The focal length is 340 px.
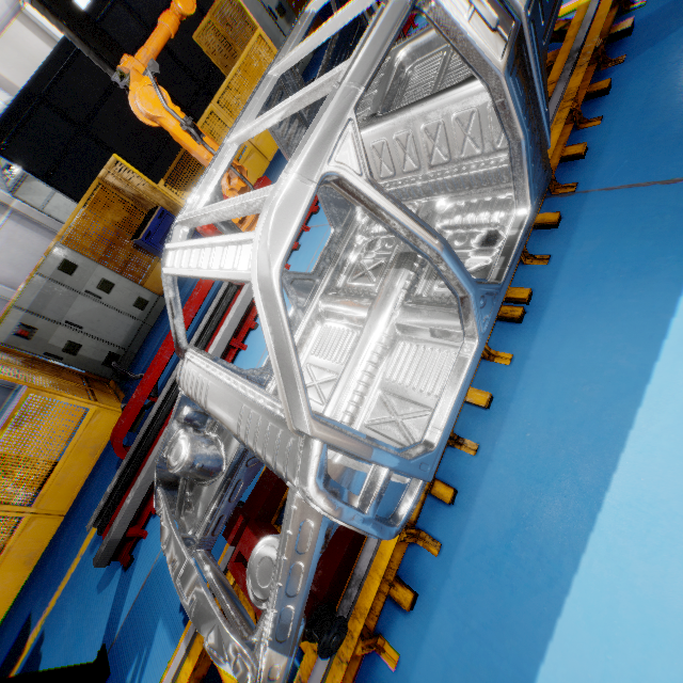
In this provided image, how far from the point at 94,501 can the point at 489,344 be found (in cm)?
659

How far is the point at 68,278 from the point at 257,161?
176 inches

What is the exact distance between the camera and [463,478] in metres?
2.19

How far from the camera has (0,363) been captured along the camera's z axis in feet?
19.5

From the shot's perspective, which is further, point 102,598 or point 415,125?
point 102,598

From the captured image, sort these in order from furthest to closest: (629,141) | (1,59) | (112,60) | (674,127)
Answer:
(1,59) → (112,60) → (629,141) → (674,127)

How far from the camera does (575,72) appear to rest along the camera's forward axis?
9.13 feet

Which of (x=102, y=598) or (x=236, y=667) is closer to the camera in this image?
(x=236, y=667)

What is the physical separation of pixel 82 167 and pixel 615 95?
1326cm

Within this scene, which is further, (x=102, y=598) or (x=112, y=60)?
(x=112, y=60)

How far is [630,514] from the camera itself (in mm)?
1643

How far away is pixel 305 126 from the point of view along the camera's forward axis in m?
2.91

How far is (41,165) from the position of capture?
9914 millimetres

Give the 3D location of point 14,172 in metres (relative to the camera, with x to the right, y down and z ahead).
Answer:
(-11.92, -6.16, 12.45)

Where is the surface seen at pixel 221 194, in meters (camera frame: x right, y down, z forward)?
(-0.84, -1.03, 2.40)

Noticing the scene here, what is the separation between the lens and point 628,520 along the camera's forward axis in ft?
5.38

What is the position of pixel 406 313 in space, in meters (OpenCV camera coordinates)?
(0.48, -0.21, 2.56)

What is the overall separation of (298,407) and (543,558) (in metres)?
1.57

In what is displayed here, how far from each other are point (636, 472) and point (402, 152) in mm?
2632

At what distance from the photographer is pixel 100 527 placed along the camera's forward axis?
4.49m

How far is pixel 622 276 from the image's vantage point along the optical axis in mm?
2111

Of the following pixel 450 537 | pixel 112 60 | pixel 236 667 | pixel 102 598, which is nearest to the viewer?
pixel 236 667

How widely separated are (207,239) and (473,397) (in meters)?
1.88
